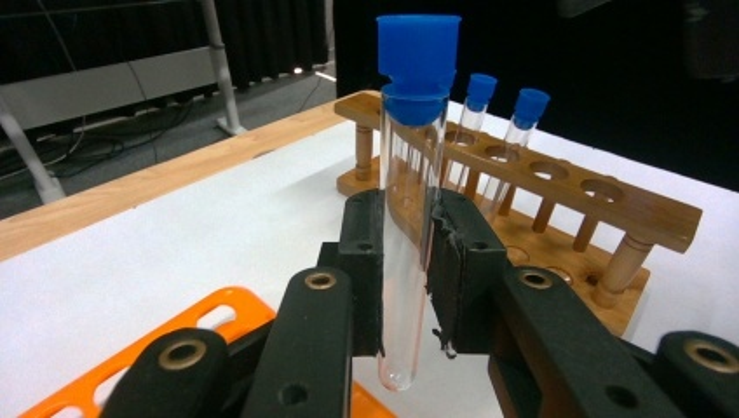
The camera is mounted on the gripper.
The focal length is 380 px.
* **the blue cap at [532, 100] breadth:** 1.5 cm
* **the blue-capped test tube at [417, 56] depth (from camera):** 5.9 cm
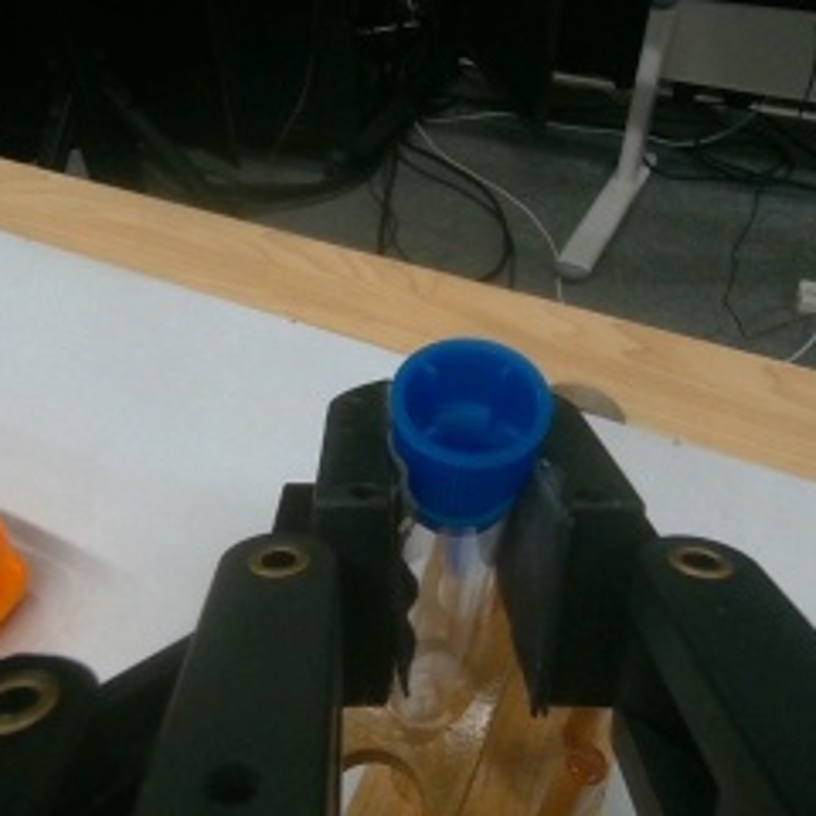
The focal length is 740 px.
* **the blue cap at [470, 402] depth (from camera):** 9.0 cm
